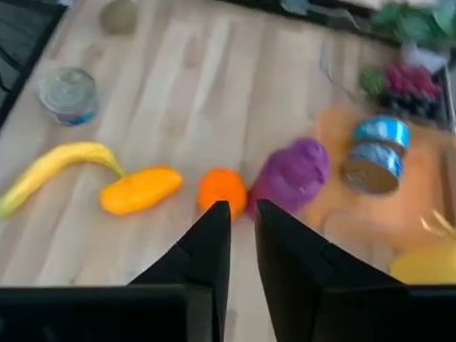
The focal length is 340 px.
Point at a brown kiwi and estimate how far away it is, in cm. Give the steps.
Location: (118, 18)
Endpoints: (101, 16), (137, 16)
Apparent span = 137 - 101 = 36 px
Physical span ~ 6.3 cm
Depth = focal length * physical span / apparent span = 340 * 6.3 / 36 = 59.5 cm
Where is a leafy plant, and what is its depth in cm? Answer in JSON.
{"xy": [440, 25], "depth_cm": 56.0}
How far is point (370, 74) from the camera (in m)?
0.62
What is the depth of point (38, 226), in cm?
46.2
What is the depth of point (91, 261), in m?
0.45
